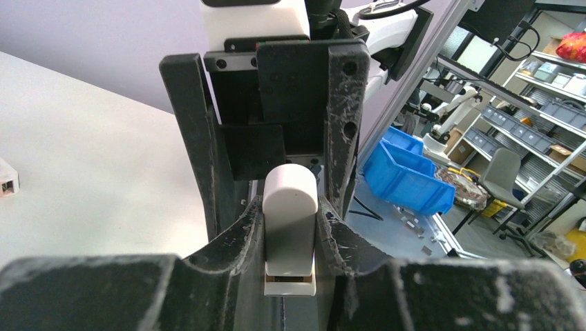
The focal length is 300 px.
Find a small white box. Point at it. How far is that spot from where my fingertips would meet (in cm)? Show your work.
Where the fingertips would meet: pixel (291, 202), depth ~ 14.9 cm
Small white box: pixel (5, 178), depth ~ 35.8 cm
Forward = object depth - fingertip depth = 35.8 - 14.9 = 20.9 cm
Right of the fingertips ~ -34.9 cm
Down from the fingertips ~ -0.5 cm
Total distance = sqrt(forward**2 + right**2 + down**2) = sqrt(20.9**2 + (-34.9)**2 + (-0.5)**2) = 40.7 cm
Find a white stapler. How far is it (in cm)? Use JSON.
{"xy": [290, 207], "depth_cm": 11.5}
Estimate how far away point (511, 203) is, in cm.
320.8
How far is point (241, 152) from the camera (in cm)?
20.0
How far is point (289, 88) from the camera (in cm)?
17.2
